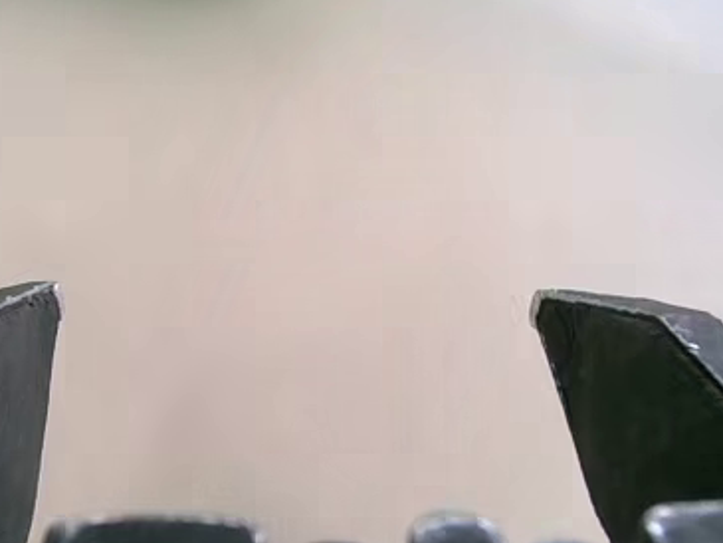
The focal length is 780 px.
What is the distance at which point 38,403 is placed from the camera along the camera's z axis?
85 mm

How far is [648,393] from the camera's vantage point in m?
0.082

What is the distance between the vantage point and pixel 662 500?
0.080m

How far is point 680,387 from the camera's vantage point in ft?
0.252

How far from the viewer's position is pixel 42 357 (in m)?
0.088

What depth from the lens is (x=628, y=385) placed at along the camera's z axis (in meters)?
0.086

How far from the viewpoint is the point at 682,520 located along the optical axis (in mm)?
55

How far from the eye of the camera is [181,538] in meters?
0.051

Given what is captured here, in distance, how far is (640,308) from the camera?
8.7cm
